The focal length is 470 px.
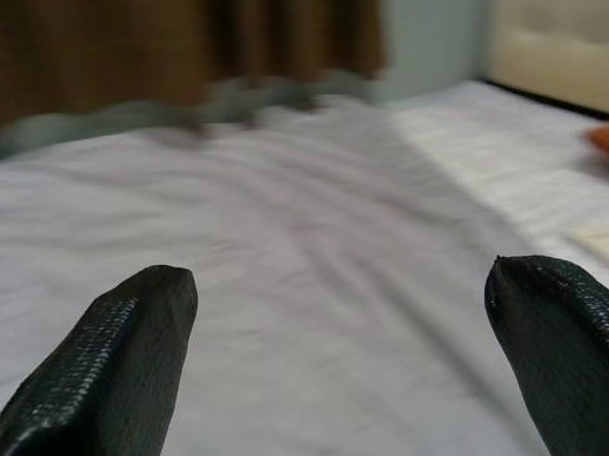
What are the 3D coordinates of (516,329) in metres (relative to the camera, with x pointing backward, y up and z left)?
(-0.089, -0.020, -0.041)

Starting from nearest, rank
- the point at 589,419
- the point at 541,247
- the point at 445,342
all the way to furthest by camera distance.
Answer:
the point at 589,419 → the point at 445,342 → the point at 541,247

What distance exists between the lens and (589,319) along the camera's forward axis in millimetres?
69

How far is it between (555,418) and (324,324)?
1.480 ft

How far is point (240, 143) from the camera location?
957mm

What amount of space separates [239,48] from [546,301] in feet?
3.151

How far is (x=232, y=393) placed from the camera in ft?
1.450

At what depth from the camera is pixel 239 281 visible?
606 millimetres

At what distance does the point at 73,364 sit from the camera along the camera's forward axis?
0.209ft

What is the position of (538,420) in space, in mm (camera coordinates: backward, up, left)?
(-81, -34, -42)

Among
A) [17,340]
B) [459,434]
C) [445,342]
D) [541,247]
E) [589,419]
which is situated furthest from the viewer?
[541,247]

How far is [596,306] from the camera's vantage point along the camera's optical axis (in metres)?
0.070

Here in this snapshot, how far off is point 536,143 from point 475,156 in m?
0.134

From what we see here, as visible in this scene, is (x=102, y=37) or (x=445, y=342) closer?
(x=445, y=342)

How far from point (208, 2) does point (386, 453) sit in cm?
84.9

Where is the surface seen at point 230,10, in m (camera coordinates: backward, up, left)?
(-0.922, 0.424, 0.145)

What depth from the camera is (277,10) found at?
95.8cm

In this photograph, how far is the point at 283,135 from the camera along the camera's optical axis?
97.8 cm

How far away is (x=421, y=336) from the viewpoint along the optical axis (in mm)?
453

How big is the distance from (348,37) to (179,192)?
517mm

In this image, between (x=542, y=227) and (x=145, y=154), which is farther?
(x=145, y=154)

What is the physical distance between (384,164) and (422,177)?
82 mm

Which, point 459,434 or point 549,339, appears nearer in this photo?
point 549,339
